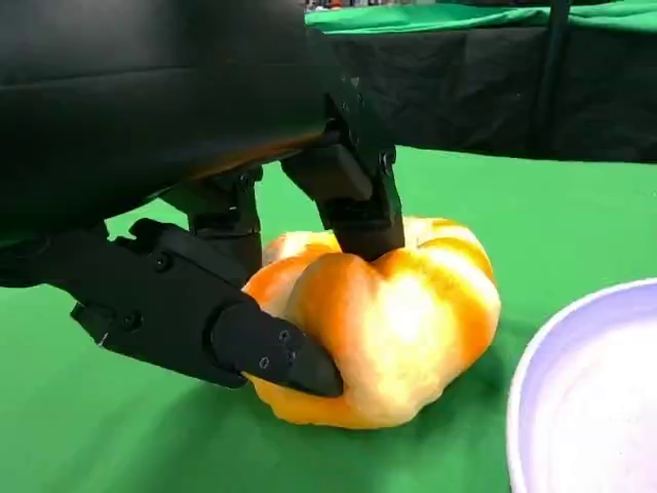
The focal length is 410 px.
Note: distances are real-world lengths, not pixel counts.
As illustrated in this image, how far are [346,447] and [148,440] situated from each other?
0.072 m

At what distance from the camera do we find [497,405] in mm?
147

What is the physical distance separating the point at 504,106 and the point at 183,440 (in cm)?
62.6

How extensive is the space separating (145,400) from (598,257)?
9.41 inches

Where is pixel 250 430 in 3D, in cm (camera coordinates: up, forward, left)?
(-6.7, 14.7, 3.0)

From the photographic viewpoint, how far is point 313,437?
142 millimetres

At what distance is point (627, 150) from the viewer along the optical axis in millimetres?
570

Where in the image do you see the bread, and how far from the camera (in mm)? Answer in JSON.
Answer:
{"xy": [399, 329], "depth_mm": 123}

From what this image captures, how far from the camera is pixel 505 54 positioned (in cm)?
57.8

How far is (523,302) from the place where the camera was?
195mm

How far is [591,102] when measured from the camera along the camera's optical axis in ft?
1.826

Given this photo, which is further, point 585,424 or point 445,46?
point 445,46

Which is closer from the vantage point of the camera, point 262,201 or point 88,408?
point 88,408

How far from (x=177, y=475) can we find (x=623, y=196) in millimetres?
321

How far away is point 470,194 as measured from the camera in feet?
1.011

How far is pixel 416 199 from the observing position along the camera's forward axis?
30.8cm

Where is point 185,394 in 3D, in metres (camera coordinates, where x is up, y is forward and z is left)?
(-0.060, 0.163, 0.060)

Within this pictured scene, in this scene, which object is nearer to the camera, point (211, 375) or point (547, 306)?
point (211, 375)
